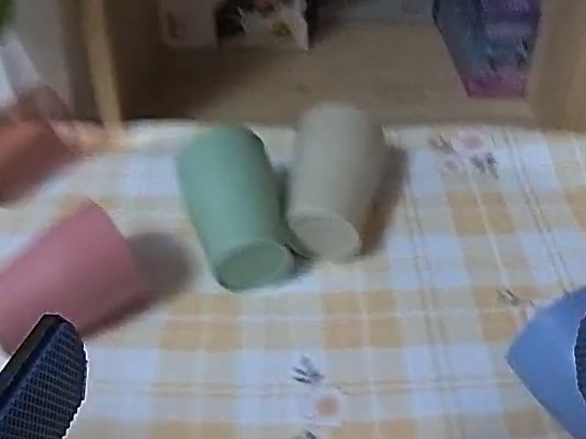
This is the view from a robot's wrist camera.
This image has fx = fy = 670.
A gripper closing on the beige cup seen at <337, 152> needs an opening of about 6.4 centimetres.
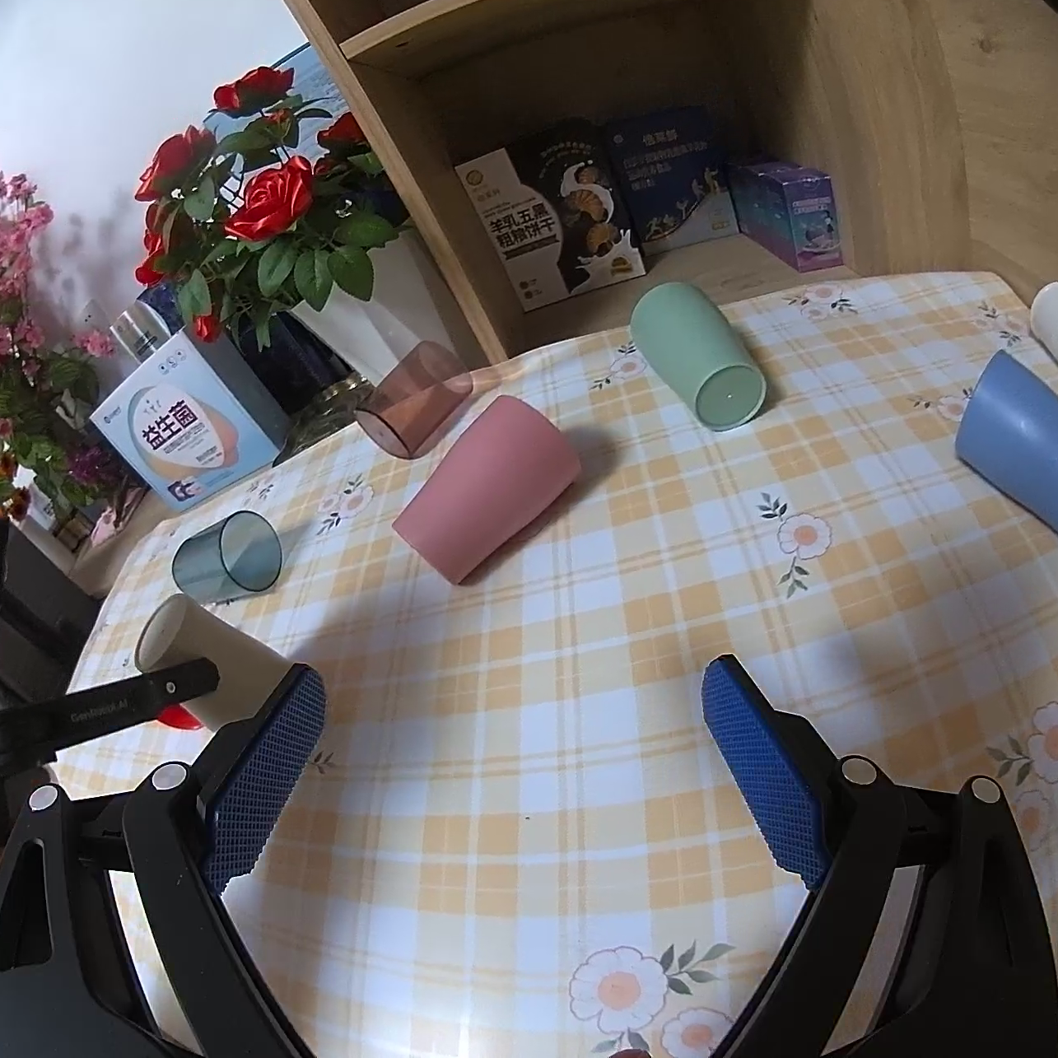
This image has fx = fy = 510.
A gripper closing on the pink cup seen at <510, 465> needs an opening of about 6.3 centimetres.
